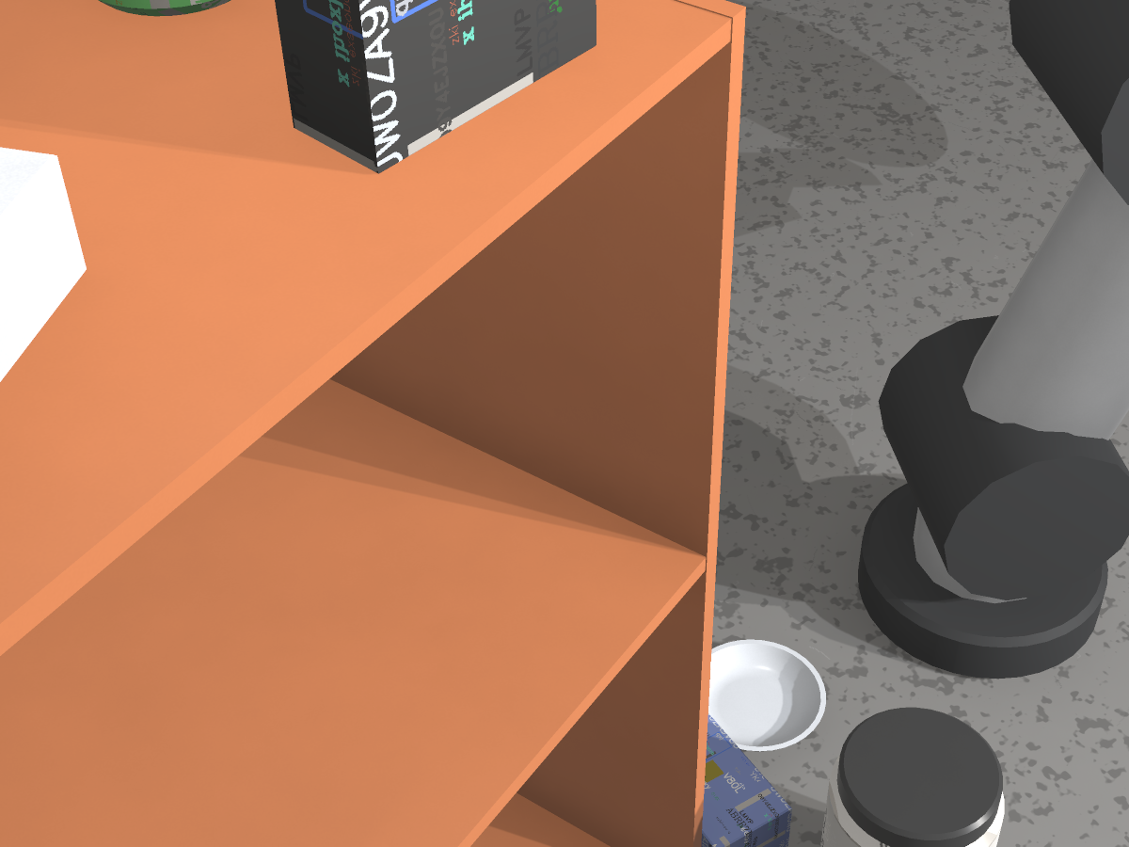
Need depth of the point at <1068, 449> from the camera. [m]
=> 0.894
The jar at pixel <914, 784> — depth in m?
=> 0.806
What is the distance between the camera and the bowl at pixel <764, 695> in m?
=> 0.981
What is the direct line distance between the jar at pixel <914, 784> and the bowl at pixel <764, 695> in m?
=> 0.183
Which lies at the greater depth: the point at <521, 20> or the point at <275, 440>?
=> point at <275, 440>
How far is the point at <1127, 491> from me, looking through this camera in m?
=> 0.915
From where the camera is, is the point at <947, 614> the more distant one compared to the point at <865, 7>? Write 1 for yes and 0 for no.
=> 0
Check whether the distance from the camera to the point at <1118, 648> is below 2.2 m. Write 1 for yes and 0 for no.
=> 1
